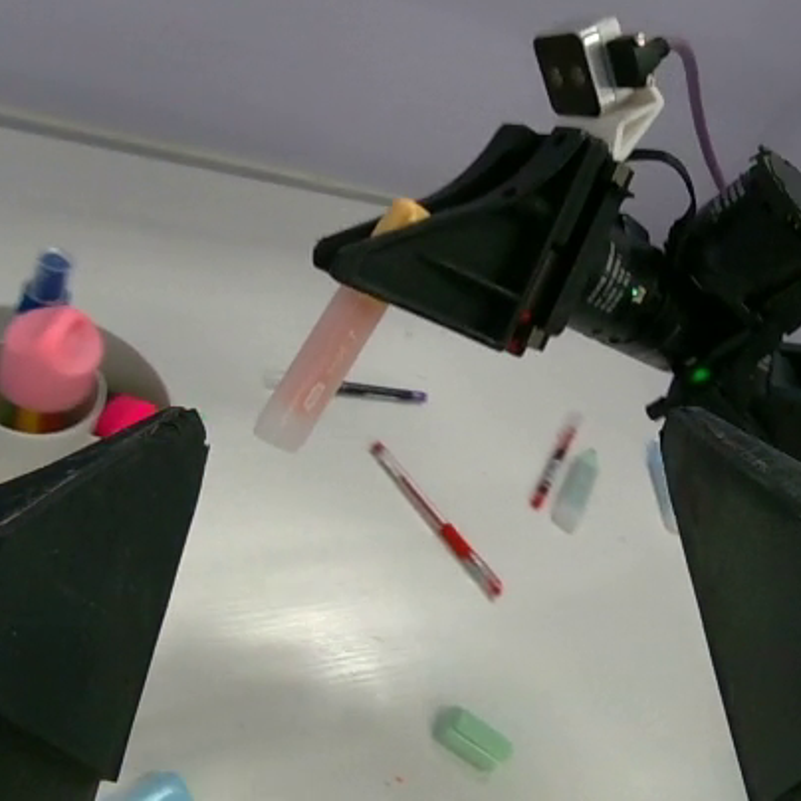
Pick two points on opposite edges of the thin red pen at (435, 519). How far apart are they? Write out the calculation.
Real span: about 14.7 cm
Edges: (372, 447), (499, 593)
Apparent span = sqrt((499 - 372)^2 + (593 - 447)^2) = 194 px
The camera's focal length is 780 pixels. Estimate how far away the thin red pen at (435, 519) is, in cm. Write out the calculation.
Depth = focal length * real span / apparent span = 780 * 14.7 / 194 = 59.1 cm
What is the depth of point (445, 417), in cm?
67.8
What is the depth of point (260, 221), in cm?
72.8
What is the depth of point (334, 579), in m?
0.518
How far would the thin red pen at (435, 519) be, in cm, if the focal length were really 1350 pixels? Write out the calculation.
Depth = focal length * real span / apparent span = 1350 * 14.7 / 194 = 102.3 cm
